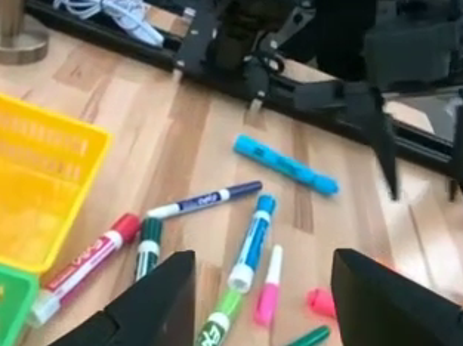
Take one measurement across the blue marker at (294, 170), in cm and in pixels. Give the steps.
Physical size: about 12.4 cm
Opposite edges: (235, 141), (336, 191)
Size in pixels = sqrt((336 - 235)^2 + (191 - 141)^2) = 113 px
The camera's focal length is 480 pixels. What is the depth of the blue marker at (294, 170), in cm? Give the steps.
Depth = focal length * physical size / size in pixels = 480 * 12.4 / 113 = 52.7 cm
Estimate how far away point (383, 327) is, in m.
0.08
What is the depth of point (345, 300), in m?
0.10
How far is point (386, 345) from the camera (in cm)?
8.0
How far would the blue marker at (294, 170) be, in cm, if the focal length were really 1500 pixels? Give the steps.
Depth = focal length * physical size / size in pixels = 1500 * 12.4 / 113 = 164.6 cm
